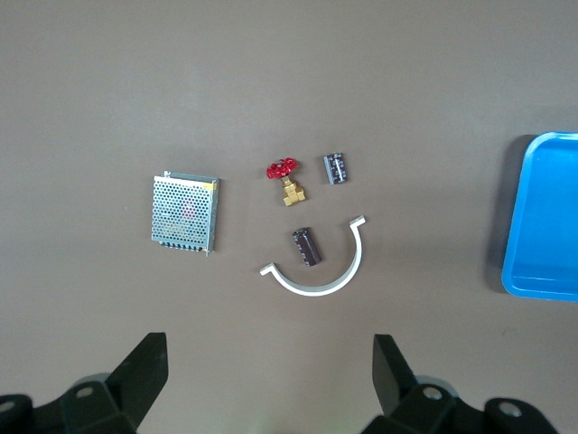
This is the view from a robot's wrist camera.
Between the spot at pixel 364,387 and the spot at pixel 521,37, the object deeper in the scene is the spot at pixel 364,387.
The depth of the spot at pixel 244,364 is 665 millimeters.
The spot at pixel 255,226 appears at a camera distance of 612 millimeters.
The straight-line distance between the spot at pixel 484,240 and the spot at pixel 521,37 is 317 millimeters.
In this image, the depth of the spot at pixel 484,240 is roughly 586 millimeters.
